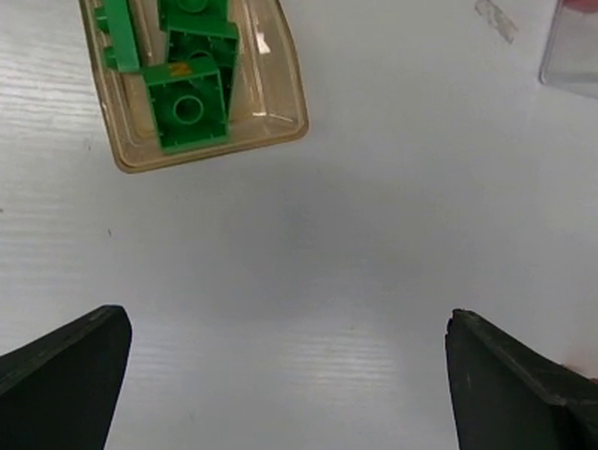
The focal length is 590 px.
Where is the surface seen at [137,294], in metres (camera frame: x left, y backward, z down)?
(0.086, -0.311, 0.037)

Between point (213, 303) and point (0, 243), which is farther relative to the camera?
point (213, 303)

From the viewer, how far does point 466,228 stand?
0.35 metres

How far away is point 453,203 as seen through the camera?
345 millimetres

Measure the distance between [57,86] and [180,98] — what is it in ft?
0.23

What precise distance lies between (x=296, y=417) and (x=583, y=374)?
8.00 inches

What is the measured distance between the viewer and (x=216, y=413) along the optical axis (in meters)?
0.34

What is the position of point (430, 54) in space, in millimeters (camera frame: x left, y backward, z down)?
(-71, -323, -92)

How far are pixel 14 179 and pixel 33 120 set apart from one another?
30mm

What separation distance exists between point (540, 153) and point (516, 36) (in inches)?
2.72

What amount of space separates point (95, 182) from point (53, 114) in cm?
3.7

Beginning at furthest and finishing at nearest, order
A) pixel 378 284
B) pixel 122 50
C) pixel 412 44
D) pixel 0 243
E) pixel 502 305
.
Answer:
pixel 502 305 → pixel 378 284 → pixel 412 44 → pixel 0 243 → pixel 122 50

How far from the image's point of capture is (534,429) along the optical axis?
0.09m

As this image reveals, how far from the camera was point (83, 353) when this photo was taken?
12.2 cm

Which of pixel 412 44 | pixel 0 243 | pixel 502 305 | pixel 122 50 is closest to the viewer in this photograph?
pixel 122 50

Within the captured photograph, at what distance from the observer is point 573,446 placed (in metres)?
0.07

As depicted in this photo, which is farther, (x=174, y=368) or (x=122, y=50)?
(x=174, y=368)

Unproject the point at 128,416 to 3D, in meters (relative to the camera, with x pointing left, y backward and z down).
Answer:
(0.096, -0.323, 0.107)

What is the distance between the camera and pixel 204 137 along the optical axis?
0.871 feet

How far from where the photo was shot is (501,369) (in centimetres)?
10.1

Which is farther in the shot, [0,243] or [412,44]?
[412,44]

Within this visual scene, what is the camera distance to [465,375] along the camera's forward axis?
126mm

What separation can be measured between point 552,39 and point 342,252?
0.559ft
